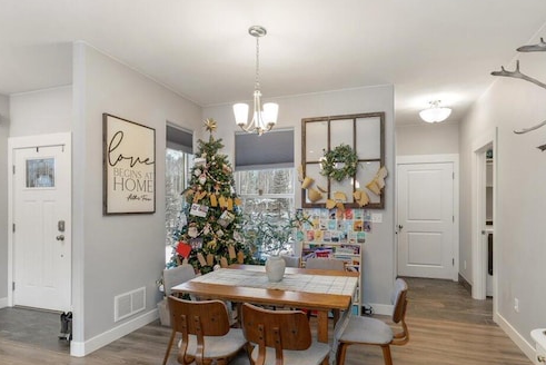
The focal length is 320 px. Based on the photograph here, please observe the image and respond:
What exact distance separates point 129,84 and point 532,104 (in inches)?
149

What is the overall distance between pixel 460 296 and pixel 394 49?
353 cm

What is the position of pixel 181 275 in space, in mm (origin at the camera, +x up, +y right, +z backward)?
(-796, -767, -2690)

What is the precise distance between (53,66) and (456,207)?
19.4ft

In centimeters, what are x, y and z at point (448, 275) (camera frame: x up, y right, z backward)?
(-162, 306, -526)

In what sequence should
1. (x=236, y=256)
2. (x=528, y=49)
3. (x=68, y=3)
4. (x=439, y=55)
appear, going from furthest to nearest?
(x=236, y=256), (x=439, y=55), (x=68, y=3), (x=528, y=49)

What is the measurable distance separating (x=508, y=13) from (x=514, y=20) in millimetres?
134

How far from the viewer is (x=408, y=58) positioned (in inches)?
124

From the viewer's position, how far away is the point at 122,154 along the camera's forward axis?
10.9 ft

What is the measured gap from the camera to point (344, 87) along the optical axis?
3967 millimetres

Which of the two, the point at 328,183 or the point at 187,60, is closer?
the point at 187,60

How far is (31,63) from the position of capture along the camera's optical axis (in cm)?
347

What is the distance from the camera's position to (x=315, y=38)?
282cm

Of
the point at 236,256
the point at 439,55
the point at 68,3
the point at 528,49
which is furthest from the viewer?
the point at 236,256

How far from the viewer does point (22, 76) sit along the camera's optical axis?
3.78m

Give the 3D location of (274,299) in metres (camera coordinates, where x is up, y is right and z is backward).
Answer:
(-0.75, 0.01, -1.98)

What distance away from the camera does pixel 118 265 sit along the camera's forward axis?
3.20 metres

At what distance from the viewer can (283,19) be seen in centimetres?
255

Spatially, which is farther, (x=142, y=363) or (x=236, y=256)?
(x=236, y=256)

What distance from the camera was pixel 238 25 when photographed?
2.64 m

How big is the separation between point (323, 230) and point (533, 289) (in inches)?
85.6

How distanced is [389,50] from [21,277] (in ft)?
16.7

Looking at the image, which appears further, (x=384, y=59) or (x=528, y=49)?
(x=384, y=59)
